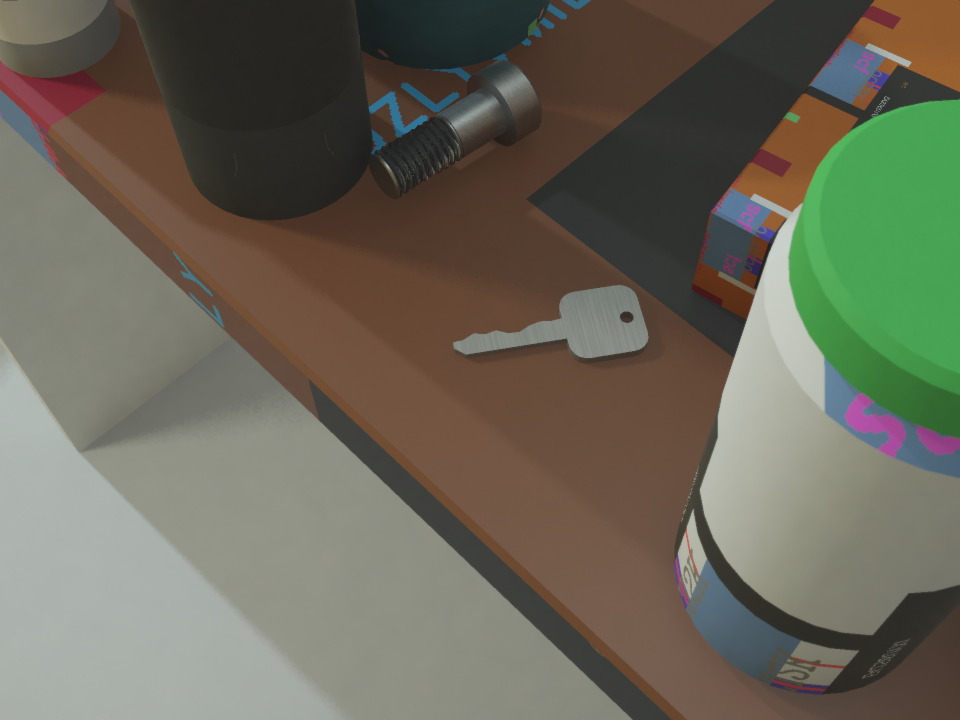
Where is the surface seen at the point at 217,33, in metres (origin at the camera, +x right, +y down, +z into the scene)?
(-0.066, -0.083, 0.295)

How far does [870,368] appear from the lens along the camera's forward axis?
6.74 inches

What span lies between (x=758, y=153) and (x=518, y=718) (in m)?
0.726

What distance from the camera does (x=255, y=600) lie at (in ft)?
3.316

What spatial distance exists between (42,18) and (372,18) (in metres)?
0.105

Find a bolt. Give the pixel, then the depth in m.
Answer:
(461, 129), 0.353 m

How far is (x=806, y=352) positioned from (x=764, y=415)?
0.80 inches

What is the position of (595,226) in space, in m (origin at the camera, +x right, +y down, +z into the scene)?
(0.035, -0.041, 0.357)

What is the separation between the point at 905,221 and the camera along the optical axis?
0.177 meters

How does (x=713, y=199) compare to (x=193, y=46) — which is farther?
(x=713, y=199)

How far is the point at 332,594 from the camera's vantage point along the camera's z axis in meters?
1.012

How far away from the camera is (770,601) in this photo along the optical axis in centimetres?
24.1

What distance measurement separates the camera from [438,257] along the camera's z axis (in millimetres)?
351

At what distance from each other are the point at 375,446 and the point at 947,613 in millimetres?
154

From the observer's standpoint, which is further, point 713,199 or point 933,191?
point 713,199

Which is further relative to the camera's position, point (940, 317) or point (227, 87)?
point (227, 87)

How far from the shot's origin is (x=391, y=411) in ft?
1.063

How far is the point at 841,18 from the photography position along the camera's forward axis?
15.84 inches
